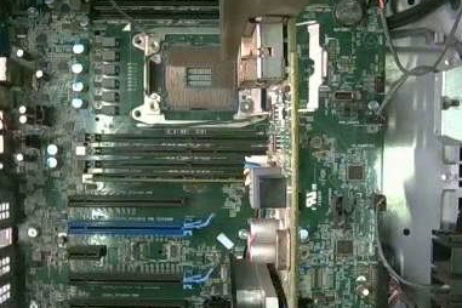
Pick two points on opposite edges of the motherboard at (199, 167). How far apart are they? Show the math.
Actual span ~ 28.5 cm
Opposite edges: (15, 170), (380, 166)
Apparent span = sqrt((380 - 15)**2 + (170 - 166)**2) = 365 px
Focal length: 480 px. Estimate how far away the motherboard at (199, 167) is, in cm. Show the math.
Depth = focal length * actual span / apparent span = 480 * 28.5 / 365 = 37.5 cm
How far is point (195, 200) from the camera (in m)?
0.371
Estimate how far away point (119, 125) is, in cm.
36.9
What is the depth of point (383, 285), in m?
0.374
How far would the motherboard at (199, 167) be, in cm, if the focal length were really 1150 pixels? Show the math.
Depth = focal length * actual span / apparent span = 1150 * 28.5 / 365 = 89.8 cm
